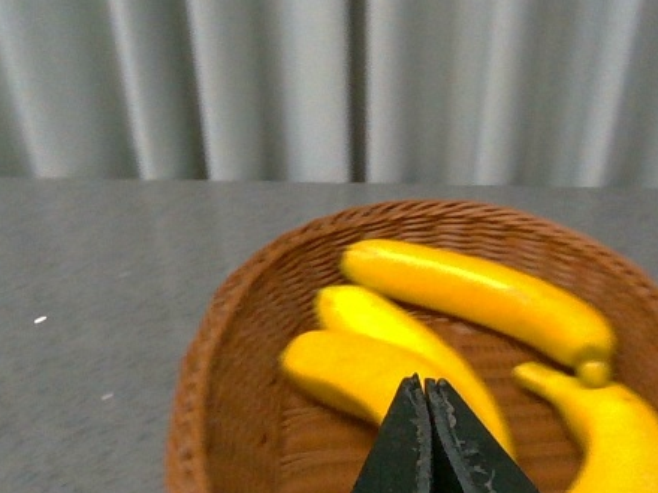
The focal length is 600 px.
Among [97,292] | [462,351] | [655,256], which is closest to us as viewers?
[462,351]

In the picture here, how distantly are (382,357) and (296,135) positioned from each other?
41.7cm

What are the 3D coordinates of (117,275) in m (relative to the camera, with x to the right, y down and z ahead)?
(-0.167, 0.023, 0.478)

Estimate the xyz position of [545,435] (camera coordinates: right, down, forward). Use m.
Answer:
(0.114, 0.100, 0.307)

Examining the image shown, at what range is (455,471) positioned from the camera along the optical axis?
72 millimetres

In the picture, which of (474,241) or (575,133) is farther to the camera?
(575,133)

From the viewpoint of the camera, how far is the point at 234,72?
2.018ft

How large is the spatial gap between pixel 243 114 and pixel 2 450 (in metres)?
0.410

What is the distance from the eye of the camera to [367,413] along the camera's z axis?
0.276 meters

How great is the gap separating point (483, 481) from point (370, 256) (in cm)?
32.7

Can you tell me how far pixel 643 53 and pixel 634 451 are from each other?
1.508ft

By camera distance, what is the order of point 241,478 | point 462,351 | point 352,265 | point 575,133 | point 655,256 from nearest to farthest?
point 241,478 → point 462,351 → point 352,265 → point 655,256 → point 575,133

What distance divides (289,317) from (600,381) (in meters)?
0.185

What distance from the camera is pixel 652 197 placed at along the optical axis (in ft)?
1.966

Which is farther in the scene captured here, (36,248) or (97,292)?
(36,248)

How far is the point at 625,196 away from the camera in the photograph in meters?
0.605

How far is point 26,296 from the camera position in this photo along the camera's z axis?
0.456 meters

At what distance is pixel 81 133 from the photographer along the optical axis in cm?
66.2

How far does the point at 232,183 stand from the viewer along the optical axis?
0.647 meters

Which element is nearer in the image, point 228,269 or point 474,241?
point 474,241

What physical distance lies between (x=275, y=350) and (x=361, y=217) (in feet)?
0.379

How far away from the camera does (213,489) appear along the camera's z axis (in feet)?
0.760

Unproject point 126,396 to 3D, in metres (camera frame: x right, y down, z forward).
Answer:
(-0.120, 0.090, 0.357)
